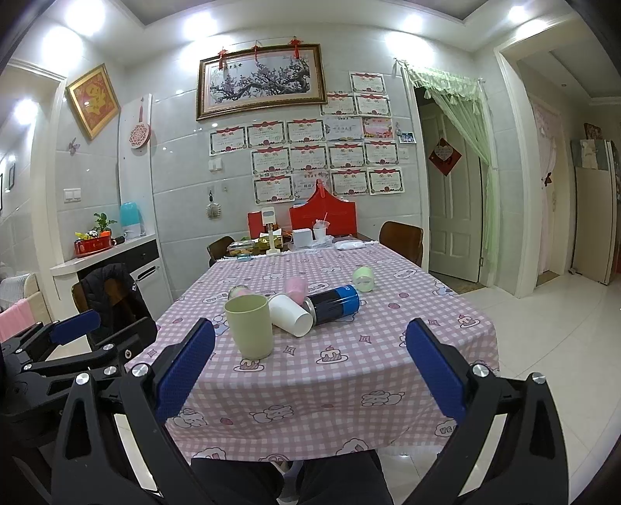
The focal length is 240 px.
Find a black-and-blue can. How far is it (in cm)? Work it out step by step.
Position in the image: (335, 304)
Opposite edges: (327, 290), (336, 319)
Apparent size = sqrt((336 - 327)**2 + (319 - 290)**2) = 30 px
True size ~ 6.5 cm
Distance = focal length * true size / apparent size = 240 * 6.5 / 30 = 52.0 cm
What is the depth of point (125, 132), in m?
1.358
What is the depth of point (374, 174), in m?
1.665
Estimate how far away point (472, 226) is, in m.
2.093
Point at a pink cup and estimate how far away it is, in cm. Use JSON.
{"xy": [296, 286], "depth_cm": 59.7}
